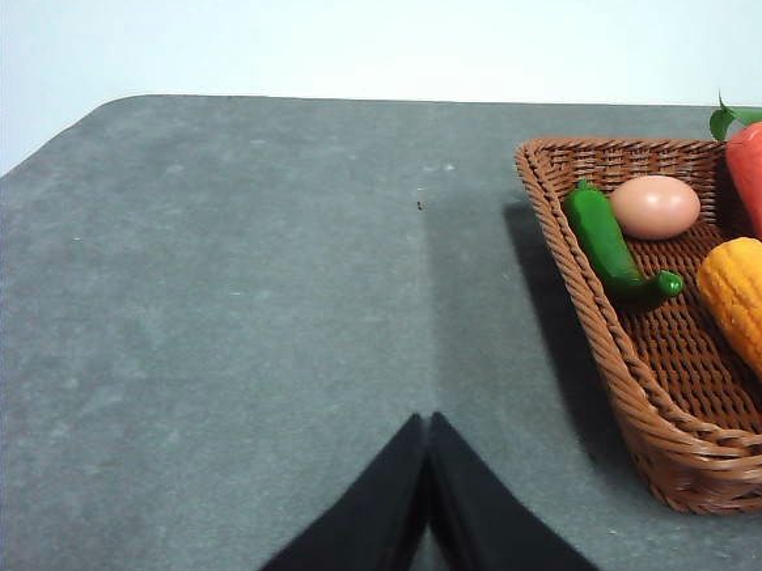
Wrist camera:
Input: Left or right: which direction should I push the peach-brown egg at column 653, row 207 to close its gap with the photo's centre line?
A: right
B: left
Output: B: left
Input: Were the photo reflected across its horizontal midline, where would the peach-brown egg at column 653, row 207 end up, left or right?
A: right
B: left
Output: A: right
